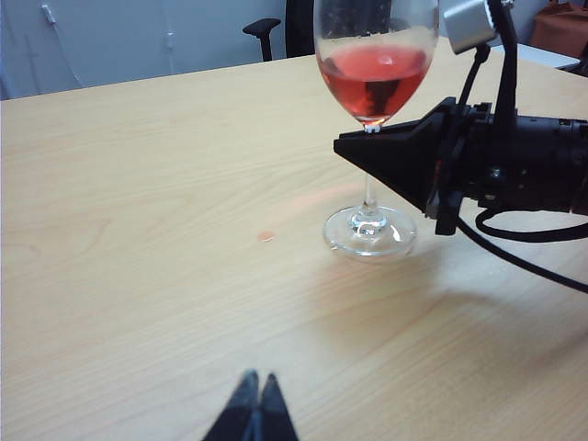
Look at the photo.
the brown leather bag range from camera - 82.5 in
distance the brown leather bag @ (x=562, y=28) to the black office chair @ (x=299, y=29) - 55.3 in
